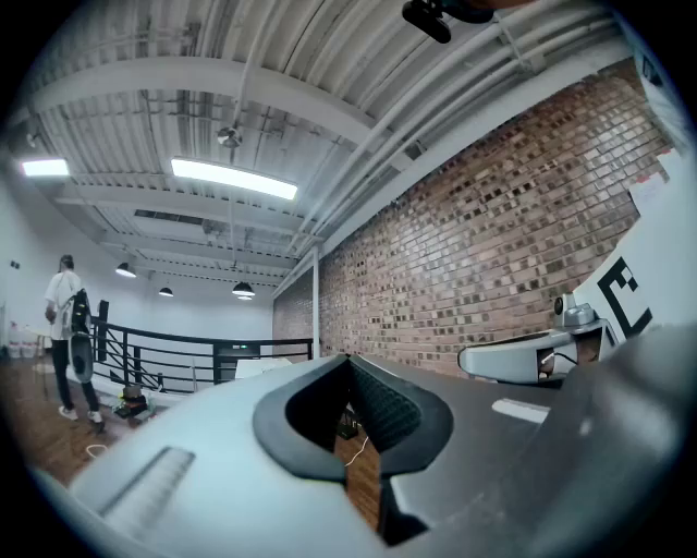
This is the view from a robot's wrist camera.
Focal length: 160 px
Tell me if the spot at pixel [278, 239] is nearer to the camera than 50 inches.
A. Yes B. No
B
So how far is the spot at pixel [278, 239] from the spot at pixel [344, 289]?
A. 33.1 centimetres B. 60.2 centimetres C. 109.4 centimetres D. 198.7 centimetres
D
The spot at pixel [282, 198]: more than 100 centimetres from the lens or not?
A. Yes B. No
A
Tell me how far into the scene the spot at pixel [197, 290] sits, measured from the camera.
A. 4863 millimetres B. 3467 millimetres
A
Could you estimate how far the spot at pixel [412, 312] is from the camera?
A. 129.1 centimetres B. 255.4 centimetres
A
